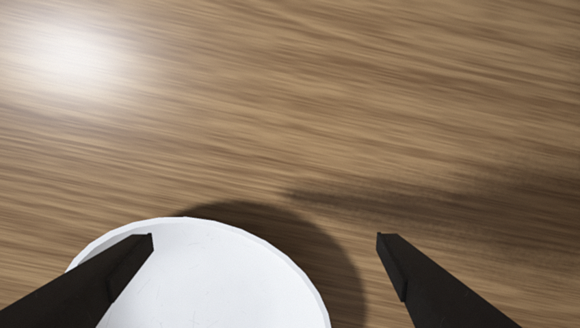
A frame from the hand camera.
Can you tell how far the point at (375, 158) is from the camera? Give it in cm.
17.3
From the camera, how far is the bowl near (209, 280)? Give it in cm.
19.4
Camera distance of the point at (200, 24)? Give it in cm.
15.7
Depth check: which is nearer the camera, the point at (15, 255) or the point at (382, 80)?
point at (382, 80)
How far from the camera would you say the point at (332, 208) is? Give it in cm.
18.2
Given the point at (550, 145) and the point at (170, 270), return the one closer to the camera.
point at (550, 145)
